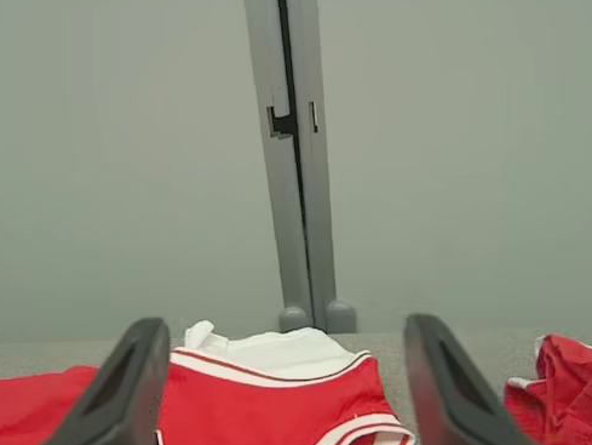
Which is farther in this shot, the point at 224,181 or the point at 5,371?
the point at 224,181

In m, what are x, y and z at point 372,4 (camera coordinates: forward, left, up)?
(0.526, -0.065, 0.182)

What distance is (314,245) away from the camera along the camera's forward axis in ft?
1.97

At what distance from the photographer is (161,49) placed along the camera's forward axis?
1.770ft

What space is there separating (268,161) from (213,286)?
0.15 meters

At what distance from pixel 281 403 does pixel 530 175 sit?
35.2 centimetres

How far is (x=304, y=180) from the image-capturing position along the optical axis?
576 millimetres

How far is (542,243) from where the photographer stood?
0.60 m

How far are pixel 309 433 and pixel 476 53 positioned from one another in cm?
36.9

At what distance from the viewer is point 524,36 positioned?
1.745 feet

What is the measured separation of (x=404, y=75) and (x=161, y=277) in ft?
1.02

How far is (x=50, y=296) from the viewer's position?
0.65 meters

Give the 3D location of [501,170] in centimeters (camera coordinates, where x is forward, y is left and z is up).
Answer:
(57.3, -19.3, 4.7)

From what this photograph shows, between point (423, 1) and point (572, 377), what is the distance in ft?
1.18

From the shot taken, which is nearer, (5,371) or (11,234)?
(5,371)

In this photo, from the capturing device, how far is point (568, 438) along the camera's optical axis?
0.24 m

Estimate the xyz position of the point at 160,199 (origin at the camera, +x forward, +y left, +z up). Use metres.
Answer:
(0.592, 0.133, 0.023)

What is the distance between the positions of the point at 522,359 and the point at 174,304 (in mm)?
371

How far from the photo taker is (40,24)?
21.20 inches

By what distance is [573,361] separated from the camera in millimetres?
270
